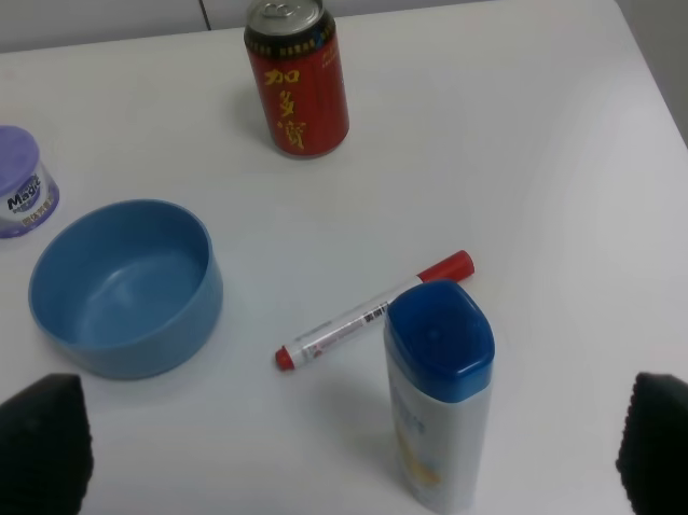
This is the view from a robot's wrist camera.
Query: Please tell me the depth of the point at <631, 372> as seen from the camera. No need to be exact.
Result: about 37 centimeters
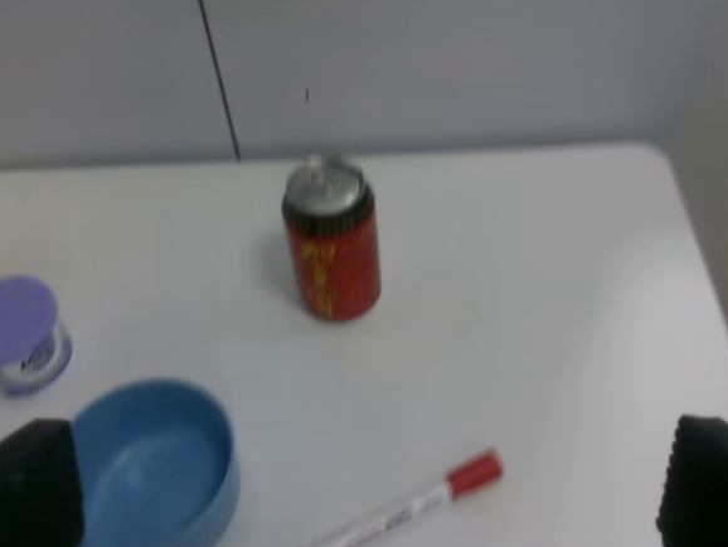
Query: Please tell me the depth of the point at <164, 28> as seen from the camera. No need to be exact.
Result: about 62 centimeters
